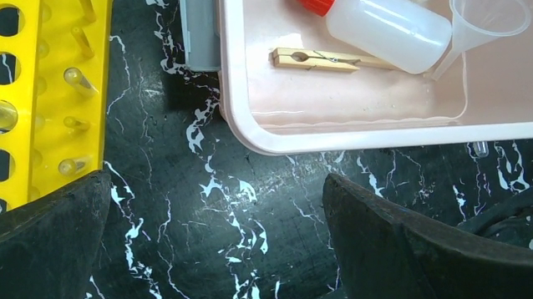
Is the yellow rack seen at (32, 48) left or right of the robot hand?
left
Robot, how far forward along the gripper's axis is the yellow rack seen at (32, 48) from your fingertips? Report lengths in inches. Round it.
4
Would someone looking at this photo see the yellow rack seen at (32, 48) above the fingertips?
yes
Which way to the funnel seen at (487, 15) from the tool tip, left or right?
right
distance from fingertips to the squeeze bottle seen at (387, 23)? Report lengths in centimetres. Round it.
27
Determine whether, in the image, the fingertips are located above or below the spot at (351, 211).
above
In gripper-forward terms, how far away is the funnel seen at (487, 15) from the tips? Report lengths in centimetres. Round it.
22
